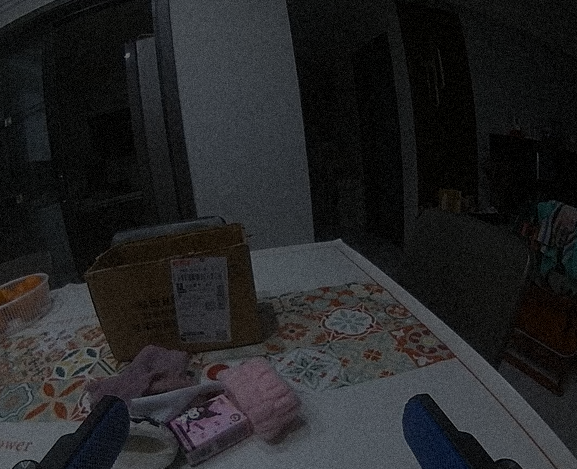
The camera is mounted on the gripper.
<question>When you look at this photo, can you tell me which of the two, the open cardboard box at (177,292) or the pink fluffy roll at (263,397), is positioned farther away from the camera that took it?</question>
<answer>open cardboard box</answer>
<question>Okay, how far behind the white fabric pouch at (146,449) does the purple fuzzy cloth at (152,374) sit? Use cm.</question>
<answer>6.0</answer>
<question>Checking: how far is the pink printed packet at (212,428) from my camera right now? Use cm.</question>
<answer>27.1</answer>
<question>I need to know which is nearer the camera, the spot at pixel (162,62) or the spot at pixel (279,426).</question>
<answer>spot at pixel (279,426)</answer>
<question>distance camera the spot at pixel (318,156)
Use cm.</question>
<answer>394.4</answer>
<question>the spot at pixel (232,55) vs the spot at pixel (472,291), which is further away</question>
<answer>spot at pixel (232,55)</answer>
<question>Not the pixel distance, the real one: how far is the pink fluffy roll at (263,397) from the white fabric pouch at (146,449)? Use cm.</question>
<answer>12.7</answer>
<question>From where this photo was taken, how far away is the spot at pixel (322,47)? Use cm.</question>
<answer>348.5</answer>
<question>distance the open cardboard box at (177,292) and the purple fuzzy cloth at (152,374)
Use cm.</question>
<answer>13.2</answer>
